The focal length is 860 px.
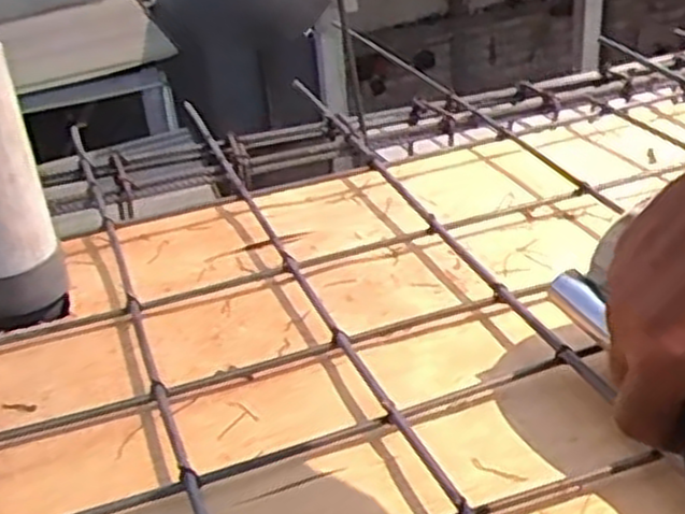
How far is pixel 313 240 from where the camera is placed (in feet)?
2.534

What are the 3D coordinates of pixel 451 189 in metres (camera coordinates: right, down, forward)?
(0.107, -0.066, 0.853)

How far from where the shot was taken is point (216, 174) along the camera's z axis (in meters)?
0.883

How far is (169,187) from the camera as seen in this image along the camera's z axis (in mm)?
882

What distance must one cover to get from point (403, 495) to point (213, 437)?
0.131 metres

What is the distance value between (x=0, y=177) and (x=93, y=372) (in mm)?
170

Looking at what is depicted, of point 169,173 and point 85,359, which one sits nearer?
point 85,359

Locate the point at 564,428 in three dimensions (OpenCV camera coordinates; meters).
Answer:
(0.136, 0.105, 0.536)

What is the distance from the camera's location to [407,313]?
662 millimetres

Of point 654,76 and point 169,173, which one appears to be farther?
point 654,76

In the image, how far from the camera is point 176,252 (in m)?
0.776

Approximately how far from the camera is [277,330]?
0.653m

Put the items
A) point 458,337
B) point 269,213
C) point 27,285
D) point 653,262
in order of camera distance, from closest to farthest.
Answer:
point 653,262 → point 458,337 → point 27,285 → point 269,213

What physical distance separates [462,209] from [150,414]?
1.228 ft

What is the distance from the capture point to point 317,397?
0.576 meters

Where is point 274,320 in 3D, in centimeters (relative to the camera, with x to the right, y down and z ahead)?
(-5.3, 5.0, 66.7)

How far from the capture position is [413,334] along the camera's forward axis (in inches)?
24.90

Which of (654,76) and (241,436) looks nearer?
(241,436)

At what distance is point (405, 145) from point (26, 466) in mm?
534

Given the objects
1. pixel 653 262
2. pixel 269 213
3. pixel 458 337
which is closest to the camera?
pixel 653 262

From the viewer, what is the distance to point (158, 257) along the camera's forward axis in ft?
2.521

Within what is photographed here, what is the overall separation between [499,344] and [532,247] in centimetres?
14.3

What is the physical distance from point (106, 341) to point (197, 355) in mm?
75
